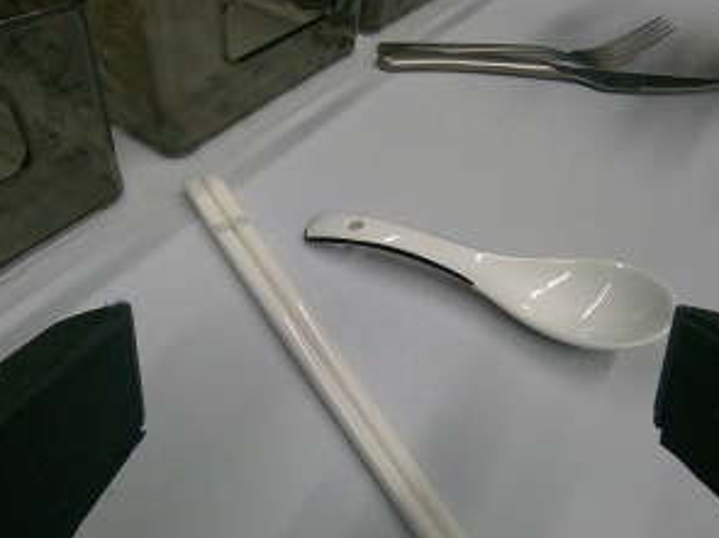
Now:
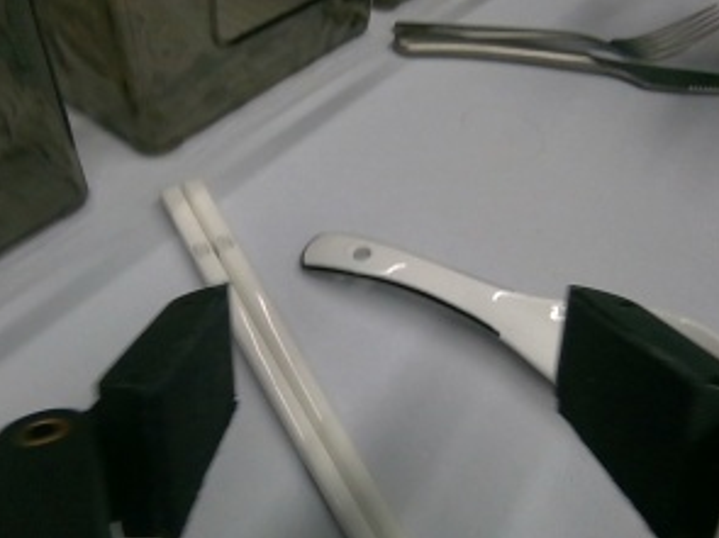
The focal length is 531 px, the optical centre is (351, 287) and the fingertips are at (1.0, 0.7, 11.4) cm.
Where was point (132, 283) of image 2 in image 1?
[164, 256]
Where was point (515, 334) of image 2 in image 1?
[492, 287]
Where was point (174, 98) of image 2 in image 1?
[192, 110]
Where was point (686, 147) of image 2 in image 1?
[644, 138]
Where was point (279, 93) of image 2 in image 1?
[279, 105]
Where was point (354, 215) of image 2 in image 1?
[349, 197]
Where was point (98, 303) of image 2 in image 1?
[137, 272]
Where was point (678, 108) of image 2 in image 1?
[635, 106]
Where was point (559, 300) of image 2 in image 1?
[533, 259]
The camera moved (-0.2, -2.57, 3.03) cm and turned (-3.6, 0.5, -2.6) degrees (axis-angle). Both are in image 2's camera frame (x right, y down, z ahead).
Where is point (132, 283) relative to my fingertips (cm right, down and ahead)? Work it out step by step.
In image 1: (164, 256)
Lens distortion: small
Without the rotation = (164, 256) rotated by (3.6, -0.5, 2.6) degrees = (160, 214)
Parallax in y = 214 - 283 = -69 px
Pixels from centre = 214 - 287 = -73 px
Depth = (focal length * move down - pixels from centre * move ahead) / parallax = (531 * (-2.57) - (-73) * 3.03) / (-69) = (-1364.67 - (-221.19)) / (-69) = -1143.48 / (-69) = 16.6 cm
Right of the camera = (x - centre x) * depth / focal length = (132 - 351) * 16.6 / 531 = -6.8 cm
Down from the camera = (y - centre y) * depth / focal length = (283 - 287) * 16.6 / 531 = -0.1 cm
Offset = (right, down, depth) - fingertips = (-6.8, -0.1, 16.6) - (1.0, 0.7, 11.4) = (-7.8, -0.8, 5.2) cm
Between the fingers? no
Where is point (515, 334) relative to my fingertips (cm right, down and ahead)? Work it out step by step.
In image 1: (492, 287)
Lens distortion: small
Without the rotation = (492, 287) rotated by (3.6, -0.5, 2.6) degrees = (488, 260)
Parallax in y = 260 - 334 = -74 px
Pixels from centre = 260 - 287 = -27 px
Depth = (focal length * move down - pixels from centre * move ahead) / parallax = (531 * (-2.57) - (-27) * 3.03) / (-74) = (-1364.67 - (-81.81)) / (-74) = -1282.86 / (-74) = 17.3 cm
Right of the camera = (x - centre x) * depth / focal length = (515 - 351) * 17.3 / 531 = 5.3 cm
Down from the camera = (y - centre y) * depth / focal length = (334 - 287) * 17.3 / 531 = 1.5 cm
Offset = (right, down, depth) - fingertips = (5.3, 1.5, 17.3) - (1.0, 0.7, 11.4) = (4.3, 0.8, 5.9) cm
Between the fingers? no
